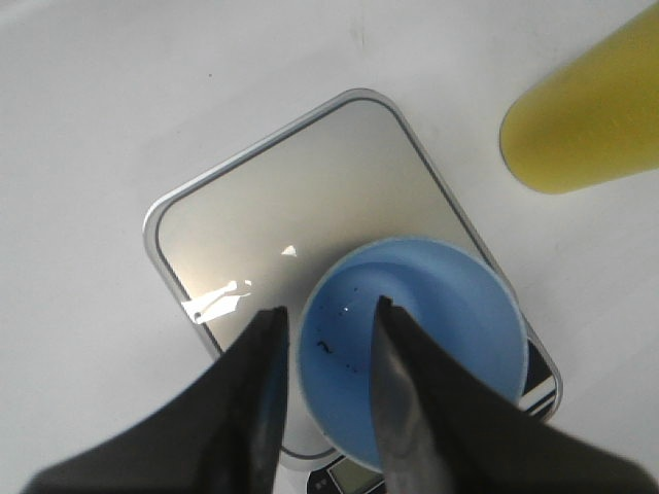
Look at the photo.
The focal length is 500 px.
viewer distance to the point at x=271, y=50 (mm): 288
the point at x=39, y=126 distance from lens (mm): 271
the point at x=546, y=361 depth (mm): 271
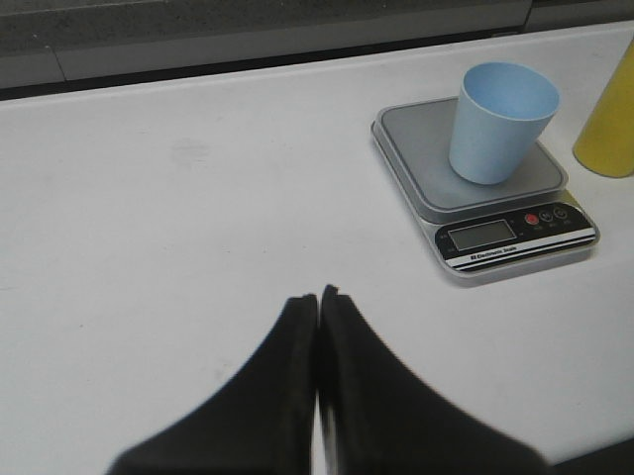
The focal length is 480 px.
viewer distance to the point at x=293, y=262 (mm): 416
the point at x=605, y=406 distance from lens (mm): 345
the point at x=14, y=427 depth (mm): 323
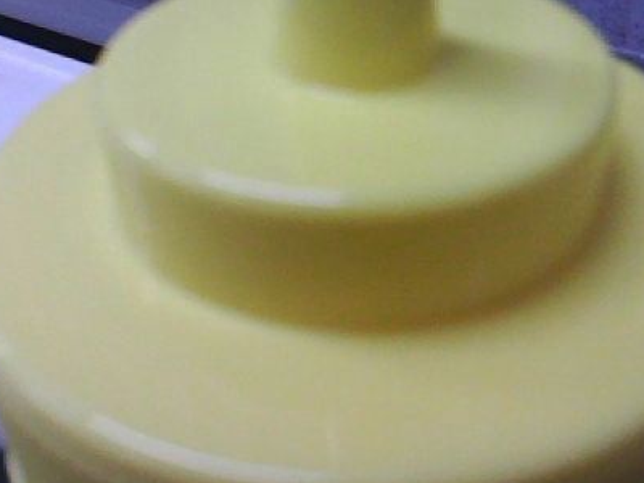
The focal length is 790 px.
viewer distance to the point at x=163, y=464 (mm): 48
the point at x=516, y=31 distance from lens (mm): 60
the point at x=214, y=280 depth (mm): 52
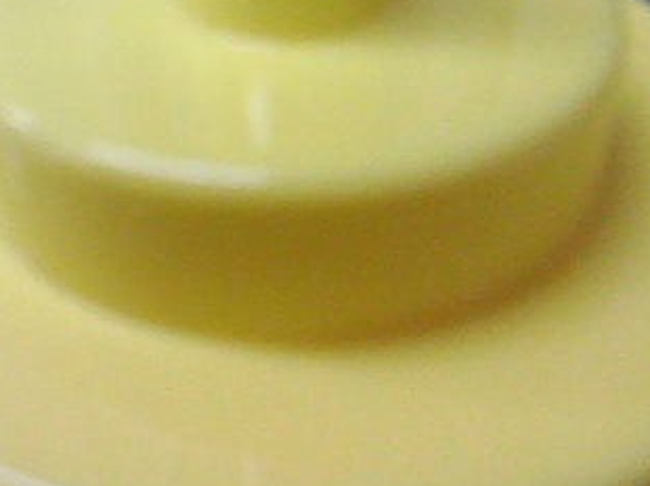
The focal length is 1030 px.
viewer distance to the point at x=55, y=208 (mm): 48
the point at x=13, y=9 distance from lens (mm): 55
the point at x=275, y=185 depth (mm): 44
